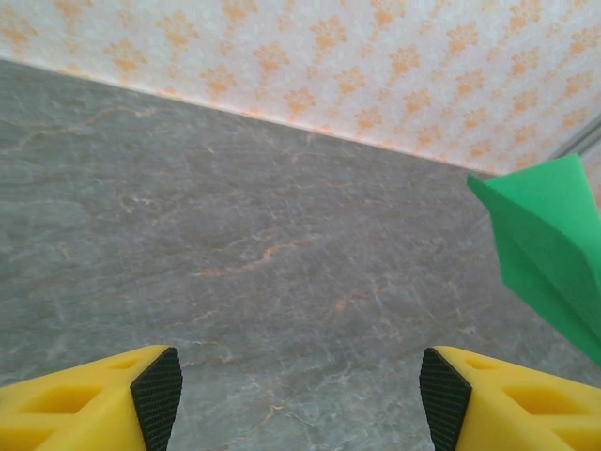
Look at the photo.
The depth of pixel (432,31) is 22.9 in.
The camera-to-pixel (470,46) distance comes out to 23.9 in.
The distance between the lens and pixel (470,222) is 27.1 in.
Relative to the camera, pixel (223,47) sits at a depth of 22.1 in.
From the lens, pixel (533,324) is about 22.9 in away.
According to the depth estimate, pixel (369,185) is 25.3 in from the camera.
